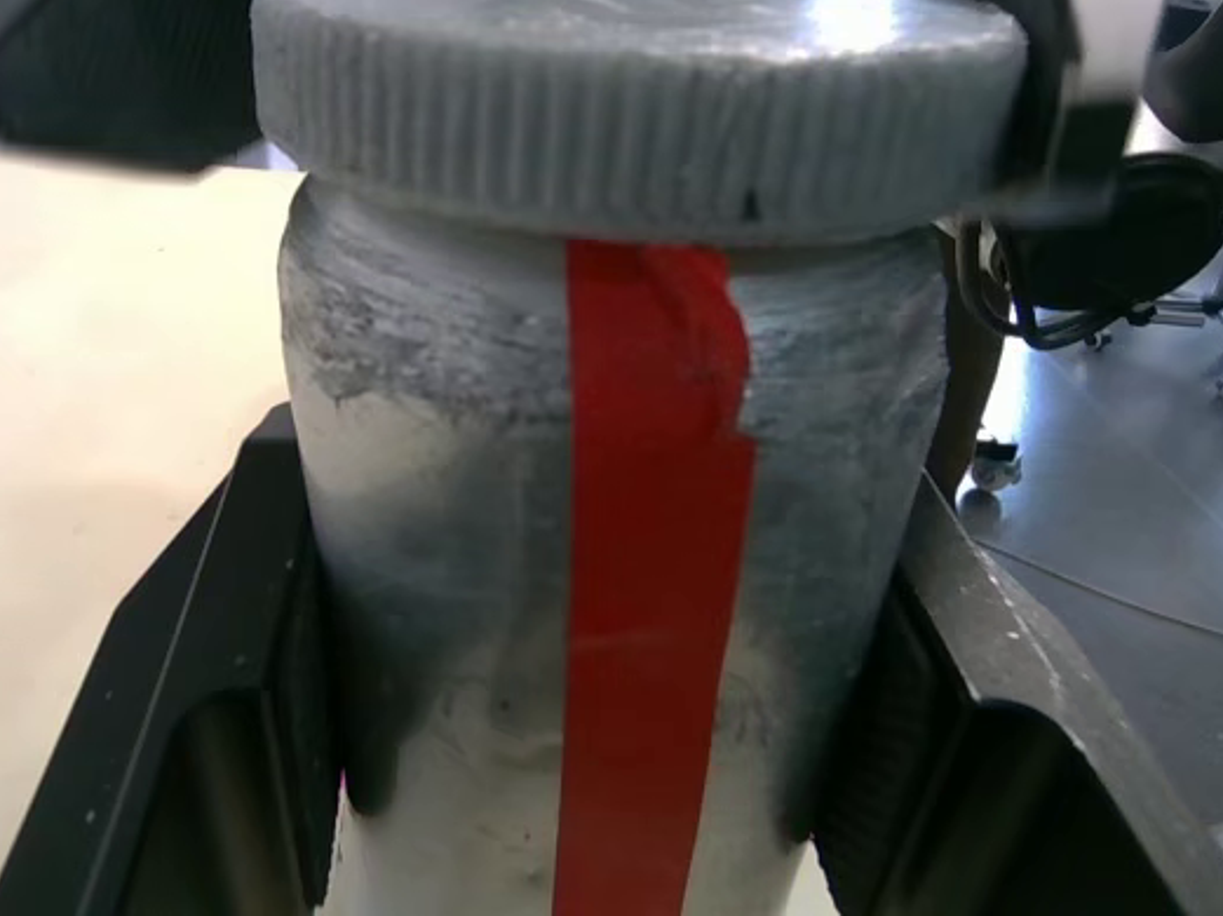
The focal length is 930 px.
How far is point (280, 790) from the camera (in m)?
0.062
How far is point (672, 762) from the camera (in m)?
0.063
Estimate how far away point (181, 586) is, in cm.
6.4
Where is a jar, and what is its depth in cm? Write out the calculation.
Pixel: (616, 632)
Edge pixels: (299, 434), (930, 434)
Apparent span = 930 - 299 = 631 px
True span ≈ 4.2 cm
Depth = focal length · true span / apparent span = 930 · 4.2 / 631 = 6.2 cm
